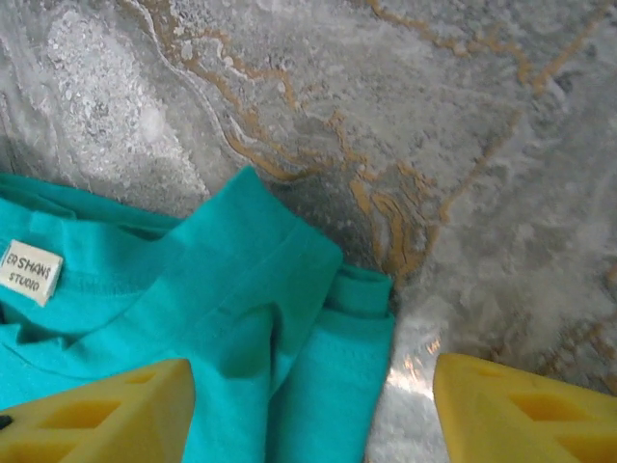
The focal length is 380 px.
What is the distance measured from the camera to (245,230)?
9.5 cm

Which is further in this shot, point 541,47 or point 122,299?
point 122,299

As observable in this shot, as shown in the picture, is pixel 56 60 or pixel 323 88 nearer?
pixel 323 88

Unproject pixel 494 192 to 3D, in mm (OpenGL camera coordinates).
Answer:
(43, 9, -87)

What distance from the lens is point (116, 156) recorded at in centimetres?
14.3

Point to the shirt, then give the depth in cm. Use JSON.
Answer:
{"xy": [242, 289], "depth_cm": 9.8}

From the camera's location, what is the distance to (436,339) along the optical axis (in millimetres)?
99

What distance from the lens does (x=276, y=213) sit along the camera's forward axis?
3.74 inches

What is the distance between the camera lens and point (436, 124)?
0.294 feet

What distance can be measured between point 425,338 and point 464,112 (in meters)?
0.058

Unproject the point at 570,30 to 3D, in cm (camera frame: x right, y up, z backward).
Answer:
(5.2, 4.1, -7.5)

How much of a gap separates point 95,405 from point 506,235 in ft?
0.308

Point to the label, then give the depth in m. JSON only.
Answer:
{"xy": [29, 272], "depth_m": 0.128}

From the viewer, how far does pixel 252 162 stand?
0.378ft

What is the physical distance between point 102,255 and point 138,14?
3.20 inches

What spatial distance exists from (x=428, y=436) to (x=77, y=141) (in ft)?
0.543

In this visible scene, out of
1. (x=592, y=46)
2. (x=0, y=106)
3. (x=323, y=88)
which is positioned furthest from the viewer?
(x=0, y=106)

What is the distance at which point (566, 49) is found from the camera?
76 millimetres

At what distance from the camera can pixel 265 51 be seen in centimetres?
10.6
